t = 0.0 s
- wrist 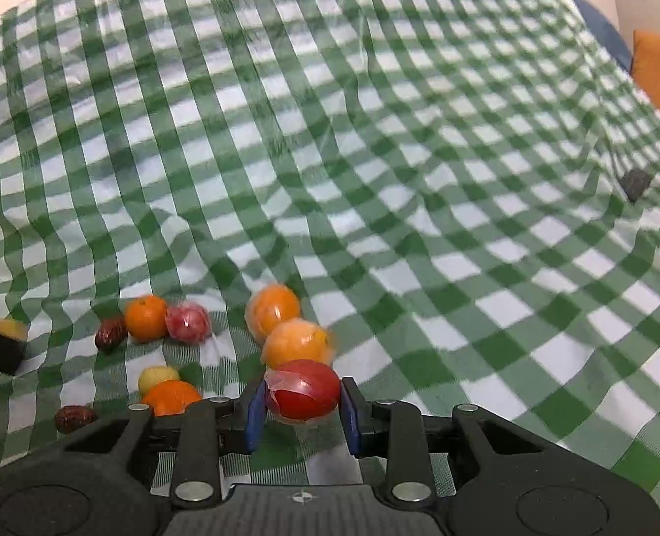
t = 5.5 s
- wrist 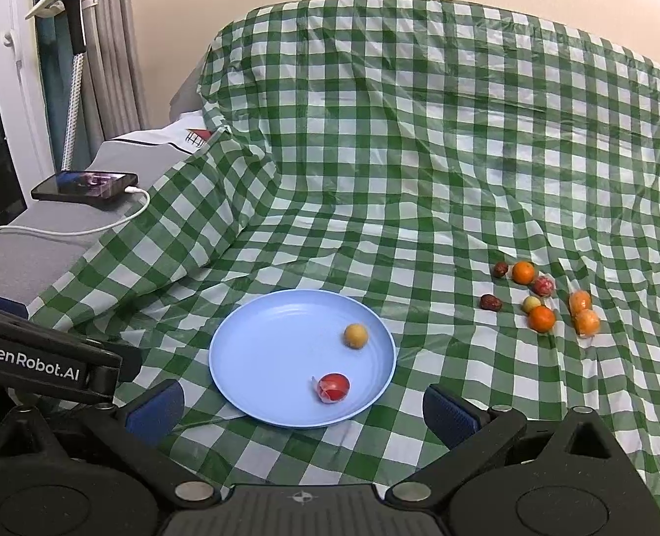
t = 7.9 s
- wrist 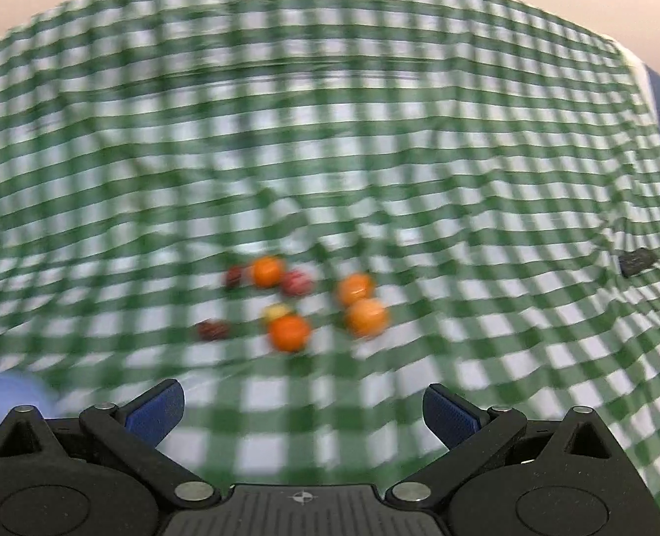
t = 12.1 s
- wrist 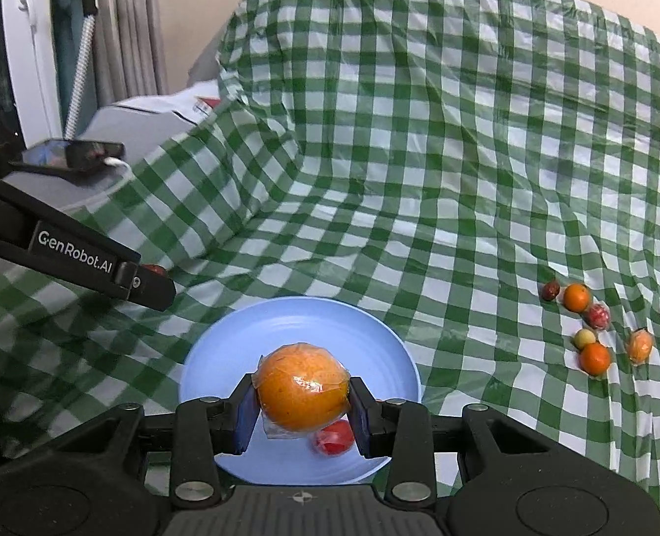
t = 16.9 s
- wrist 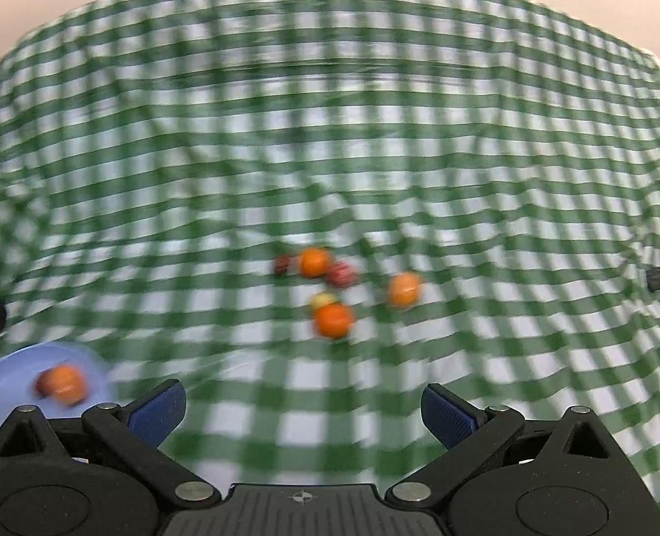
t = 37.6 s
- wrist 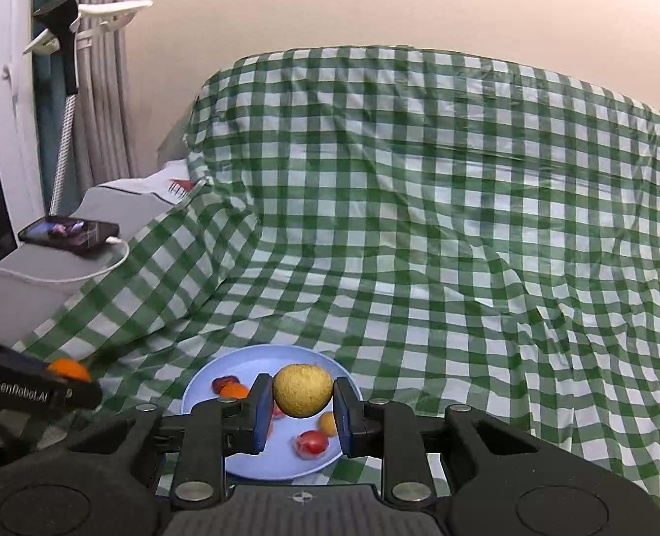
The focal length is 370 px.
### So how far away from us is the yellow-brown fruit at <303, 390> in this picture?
129 millimeters.

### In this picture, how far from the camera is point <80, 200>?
840 millimeters.

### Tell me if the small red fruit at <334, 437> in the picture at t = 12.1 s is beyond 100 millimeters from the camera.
Yes.

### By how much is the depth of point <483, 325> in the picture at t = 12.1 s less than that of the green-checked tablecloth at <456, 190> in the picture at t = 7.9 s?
154 millimeters.

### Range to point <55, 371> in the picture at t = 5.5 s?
90 millimeters.

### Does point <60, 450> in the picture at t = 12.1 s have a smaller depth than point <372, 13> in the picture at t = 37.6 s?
Yes.

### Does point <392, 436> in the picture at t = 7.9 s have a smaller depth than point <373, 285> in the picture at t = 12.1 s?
Yes.

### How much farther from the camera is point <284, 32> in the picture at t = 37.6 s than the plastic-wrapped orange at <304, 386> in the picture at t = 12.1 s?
678 millimeters.

